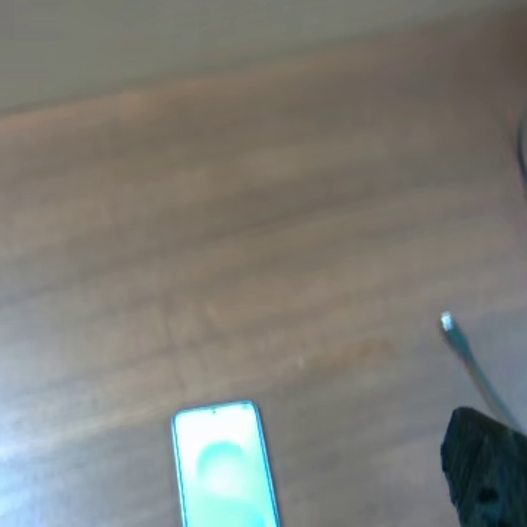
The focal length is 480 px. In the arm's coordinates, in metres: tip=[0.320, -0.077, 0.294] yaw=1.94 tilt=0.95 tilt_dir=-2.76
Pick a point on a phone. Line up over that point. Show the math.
Phone: at (221, 456)
Spot straight below the gripper: (222, 494)
Error right in the picture ≈ 0.000 m
Error up in the picture ≈ 0.027 m
Picture right, in the arm's axes = (cos(yaw), sin(yaw)) = (cos(1.94), sin(1.94)) = (-0.361, 0.933)
Picture up, in the arm's axes = (-sin(yaw), cos(yaw)) = (-0.933, -0.361)
Move = error right · picture right + error up · picture up = 0.000 · (-0.361, 0.933) + 0.027 · (-0.933, -0.361) = (-0.025, -0.010) m
New position = tip + move = (0.320, -0.077) + (-0.025, -0.010) = (0.295, -0.087) m
Length of the move = √((-0.025)² + (-0.010)²) = 0.027 m
Lined up before the move (within 0.02 m)? 0.027 ≥ 0.02, so no
